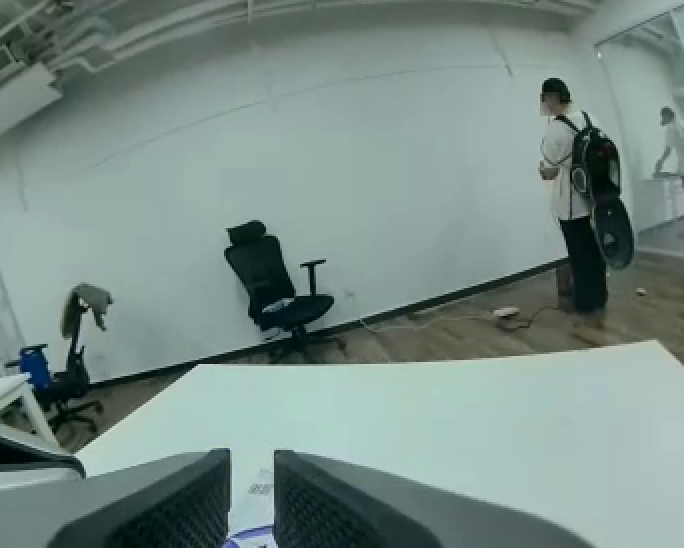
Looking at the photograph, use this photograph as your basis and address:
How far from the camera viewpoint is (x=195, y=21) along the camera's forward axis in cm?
164.8

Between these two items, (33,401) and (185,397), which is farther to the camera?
(33,401)

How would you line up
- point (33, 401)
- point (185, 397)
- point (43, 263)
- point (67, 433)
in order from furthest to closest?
point (43, 263)
point (67, 433)
point (33, 401)
point (185, 397)

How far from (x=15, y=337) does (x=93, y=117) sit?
2201 millimetres

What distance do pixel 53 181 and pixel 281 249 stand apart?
217.5 centimetres

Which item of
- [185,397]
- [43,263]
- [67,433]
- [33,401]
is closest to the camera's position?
[185,397]

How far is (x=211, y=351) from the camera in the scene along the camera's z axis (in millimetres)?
2382

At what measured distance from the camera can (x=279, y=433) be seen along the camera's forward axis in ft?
1.25

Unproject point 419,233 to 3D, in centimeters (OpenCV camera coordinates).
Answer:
(67.5, -35.6, 270.0)

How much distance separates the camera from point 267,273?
2.26 meters

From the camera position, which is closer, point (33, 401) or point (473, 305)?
point (33, 401)

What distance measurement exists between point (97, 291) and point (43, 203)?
3.929 feet

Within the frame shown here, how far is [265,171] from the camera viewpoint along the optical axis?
230.7 centimetres

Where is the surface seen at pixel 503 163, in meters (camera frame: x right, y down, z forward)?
(1.556, -1.041, 2.801)

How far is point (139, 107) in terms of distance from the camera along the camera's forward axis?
1966 millimetres

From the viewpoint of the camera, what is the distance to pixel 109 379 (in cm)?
214.7

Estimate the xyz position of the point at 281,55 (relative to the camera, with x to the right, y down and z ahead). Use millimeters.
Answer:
(-405, -1834, 2206)

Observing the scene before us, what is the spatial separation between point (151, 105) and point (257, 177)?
111.2 cm

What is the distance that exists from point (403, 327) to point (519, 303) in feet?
3.36

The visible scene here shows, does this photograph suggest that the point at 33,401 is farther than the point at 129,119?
No

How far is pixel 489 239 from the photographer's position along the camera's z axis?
113.53 inches

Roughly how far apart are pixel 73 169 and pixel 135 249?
0.96m

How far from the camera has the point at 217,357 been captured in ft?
7.87
